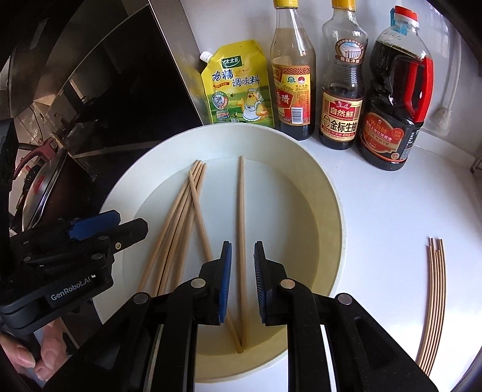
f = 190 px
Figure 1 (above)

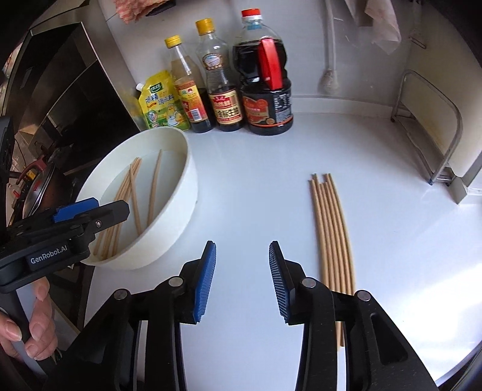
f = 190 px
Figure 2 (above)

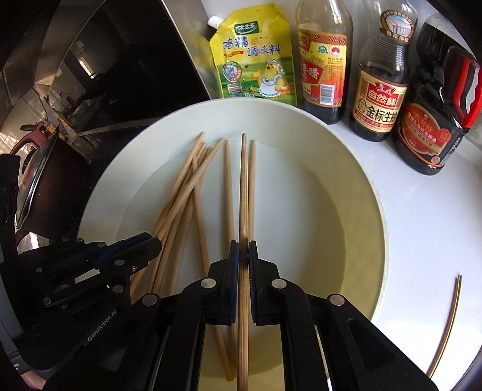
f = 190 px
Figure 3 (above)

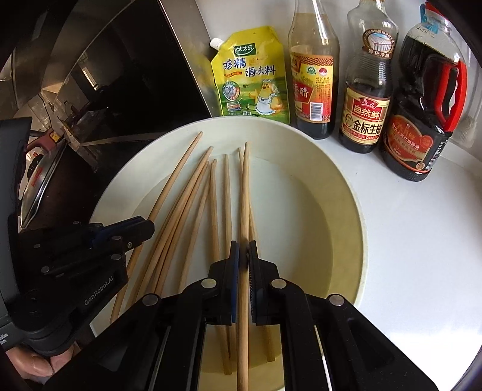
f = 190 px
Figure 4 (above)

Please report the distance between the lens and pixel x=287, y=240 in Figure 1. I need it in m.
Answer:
0.191
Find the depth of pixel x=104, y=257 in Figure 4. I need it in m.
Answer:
0.086
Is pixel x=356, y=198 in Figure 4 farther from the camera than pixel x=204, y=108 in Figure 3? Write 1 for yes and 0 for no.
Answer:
0
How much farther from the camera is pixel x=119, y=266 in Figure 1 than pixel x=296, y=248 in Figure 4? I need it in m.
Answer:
0.044
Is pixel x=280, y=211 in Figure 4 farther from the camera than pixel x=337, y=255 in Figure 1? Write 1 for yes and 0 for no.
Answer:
1
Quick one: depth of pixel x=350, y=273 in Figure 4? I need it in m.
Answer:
0.107
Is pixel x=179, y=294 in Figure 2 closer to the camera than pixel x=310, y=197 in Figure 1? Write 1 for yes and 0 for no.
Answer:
1
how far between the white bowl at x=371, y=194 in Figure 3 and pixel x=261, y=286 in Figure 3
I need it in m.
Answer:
0.088
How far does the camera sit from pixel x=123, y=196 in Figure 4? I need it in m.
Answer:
0.219
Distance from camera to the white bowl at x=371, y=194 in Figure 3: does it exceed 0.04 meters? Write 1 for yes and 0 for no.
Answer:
1
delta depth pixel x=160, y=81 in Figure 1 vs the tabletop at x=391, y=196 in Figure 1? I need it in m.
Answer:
0.034
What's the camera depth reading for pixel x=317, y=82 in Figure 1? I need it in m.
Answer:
0.220
